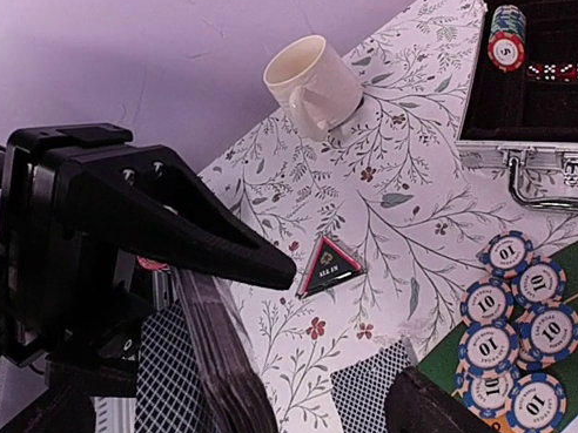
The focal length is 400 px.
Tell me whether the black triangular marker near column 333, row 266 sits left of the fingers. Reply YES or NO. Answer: NO
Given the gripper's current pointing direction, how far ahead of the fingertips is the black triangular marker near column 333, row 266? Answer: 21.8 cm
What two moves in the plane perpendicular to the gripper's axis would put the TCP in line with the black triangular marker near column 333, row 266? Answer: right by 8.6 cm, down by 11.8 cm
